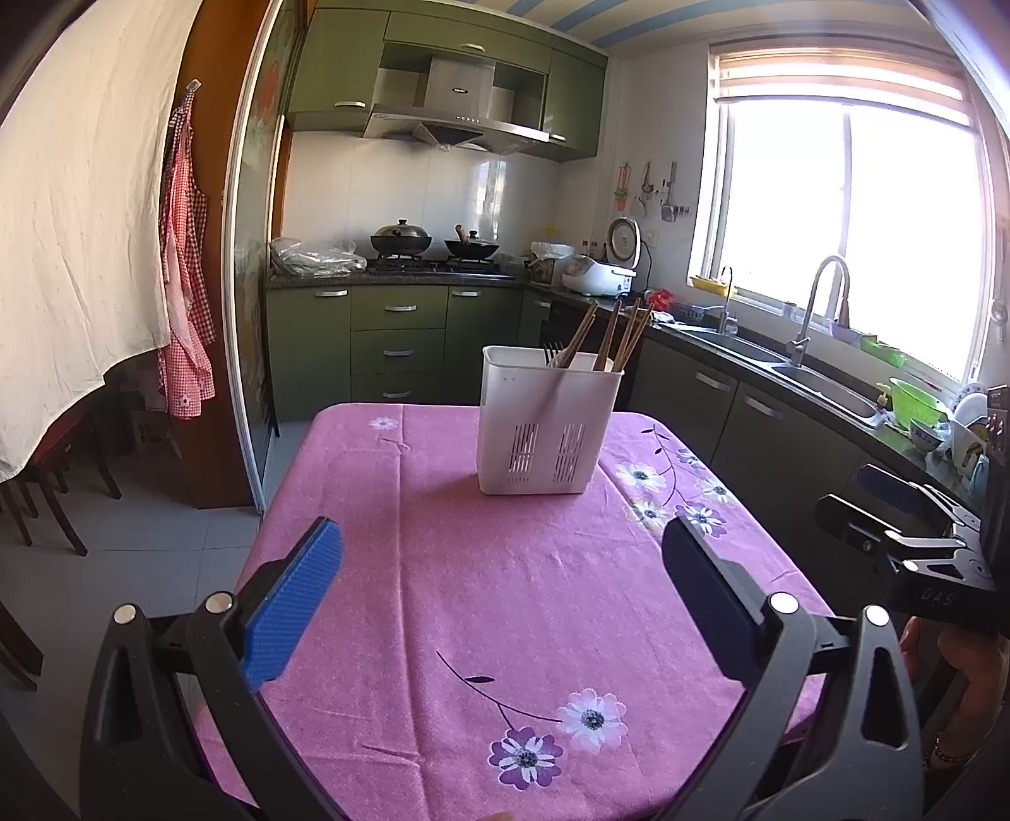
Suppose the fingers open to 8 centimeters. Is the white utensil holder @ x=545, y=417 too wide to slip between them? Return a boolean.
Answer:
True
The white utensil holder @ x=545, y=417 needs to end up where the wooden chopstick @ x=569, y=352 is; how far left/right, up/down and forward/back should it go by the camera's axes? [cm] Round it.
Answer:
right 2, then up 6, then back 3
